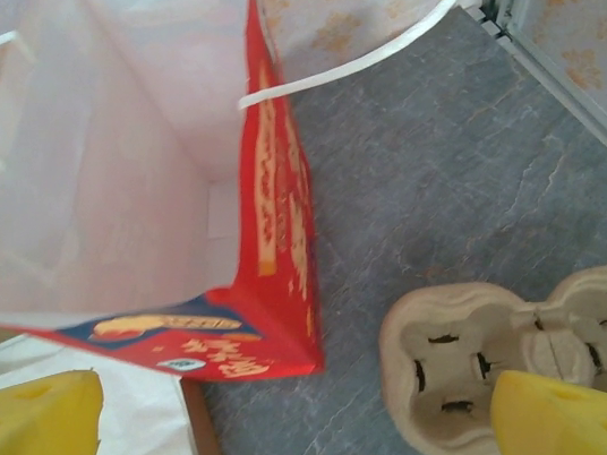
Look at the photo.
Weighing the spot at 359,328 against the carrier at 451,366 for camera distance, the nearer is the carrier at 451,366.
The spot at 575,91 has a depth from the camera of forty-seven centimetres.
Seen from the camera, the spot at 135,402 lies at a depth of thirty-seven centimetres.
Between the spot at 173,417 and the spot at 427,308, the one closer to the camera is the spot at 427,308.
